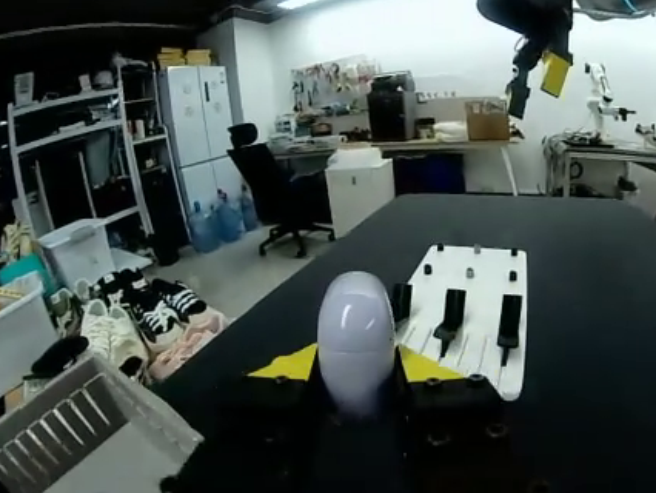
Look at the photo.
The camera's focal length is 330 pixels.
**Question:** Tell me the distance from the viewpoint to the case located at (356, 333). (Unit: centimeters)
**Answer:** Roughly 8.6 cm

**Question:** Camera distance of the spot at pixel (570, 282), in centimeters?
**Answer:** Roughly 35.0 cm

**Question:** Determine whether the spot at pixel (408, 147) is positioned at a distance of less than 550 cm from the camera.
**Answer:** Yes

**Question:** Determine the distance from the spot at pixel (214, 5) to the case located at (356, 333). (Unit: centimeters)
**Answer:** Roughly 449.6 cm

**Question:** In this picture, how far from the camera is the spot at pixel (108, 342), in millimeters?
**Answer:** Roughly 669 mm

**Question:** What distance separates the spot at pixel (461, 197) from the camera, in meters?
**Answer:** Roughly 0.798 m

